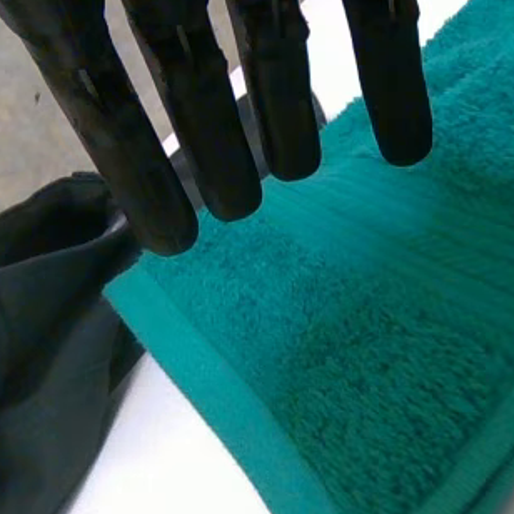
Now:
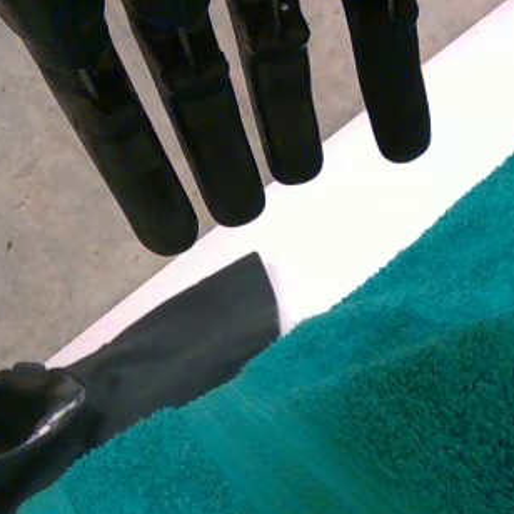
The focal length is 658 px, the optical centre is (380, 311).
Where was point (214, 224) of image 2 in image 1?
hidden
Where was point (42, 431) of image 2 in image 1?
[110, 233]
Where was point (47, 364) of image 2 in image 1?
hidden
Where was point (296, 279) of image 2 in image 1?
[336, 81]
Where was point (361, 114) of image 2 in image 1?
out of view
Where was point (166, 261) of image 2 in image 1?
hidden
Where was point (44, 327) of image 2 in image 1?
hidden
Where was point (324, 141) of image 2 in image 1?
out of view
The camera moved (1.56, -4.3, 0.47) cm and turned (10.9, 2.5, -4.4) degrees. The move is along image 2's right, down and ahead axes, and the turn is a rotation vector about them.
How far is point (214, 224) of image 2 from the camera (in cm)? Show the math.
Same point in image 1: hidden, so can't triangulate
Depth ≈ 66.5 cm
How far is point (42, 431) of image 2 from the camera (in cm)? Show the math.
Same point in image 1: (110, 233)
Lens distortion: small
With the camera's turn undone = (110, 233) rotated by (-10.9, -2.5, 4.4) degrees = (80, 336)
Disparity in y = 336 - 431 = -95 px
Pixels from centre = 336 - 311 = 25 px
Depth = (focal length * move down - pixels from centre * move ahead) / disparity = (658 * (-4.3) - 25 * 0.47) / (-95) = (-2829.4 - 11.75) / (-95) = -2841.15 / (-95) = 29.9 cm
